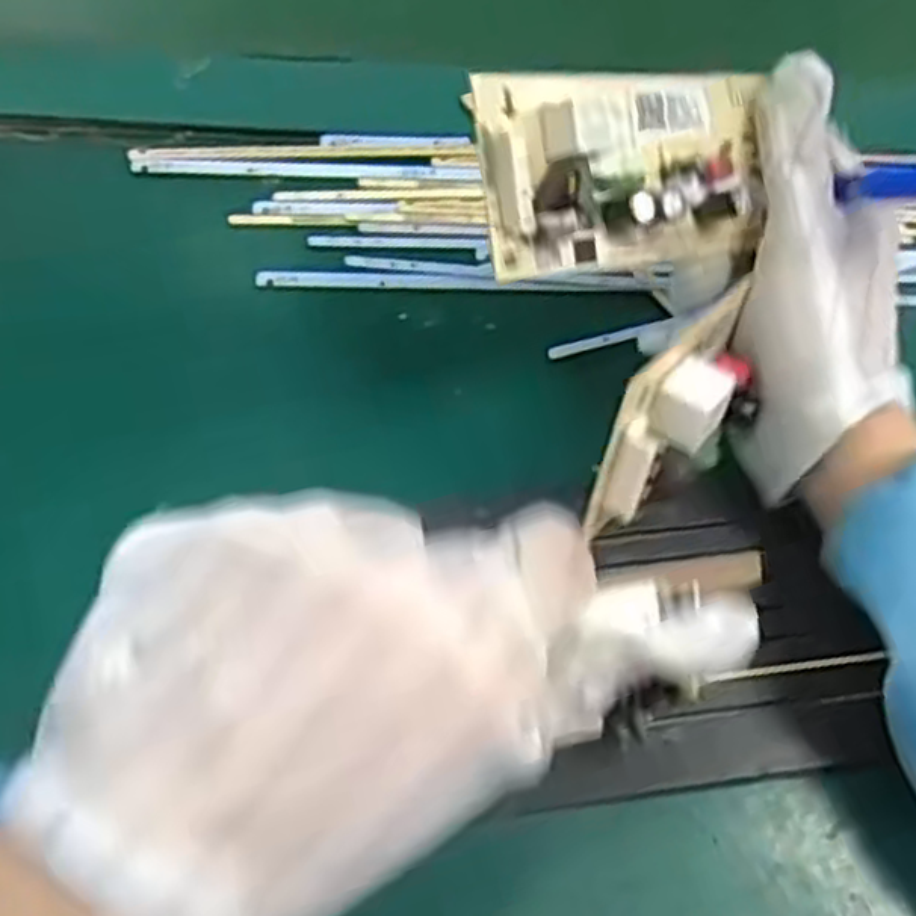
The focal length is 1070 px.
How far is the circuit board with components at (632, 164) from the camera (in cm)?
30.9
